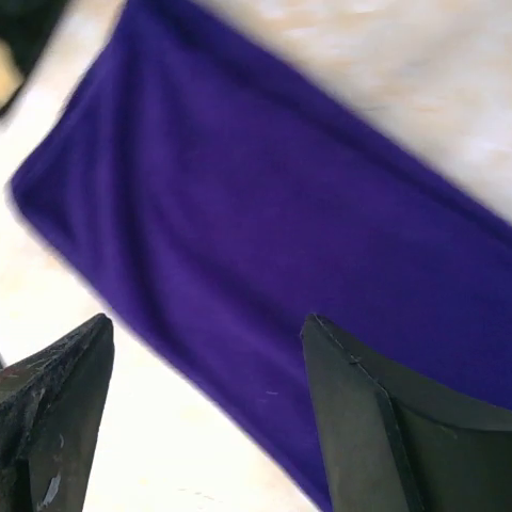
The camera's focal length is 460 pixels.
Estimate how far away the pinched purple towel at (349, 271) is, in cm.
22.4
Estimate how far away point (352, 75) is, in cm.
22.2
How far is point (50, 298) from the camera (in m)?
0.30
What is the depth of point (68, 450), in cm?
10.4
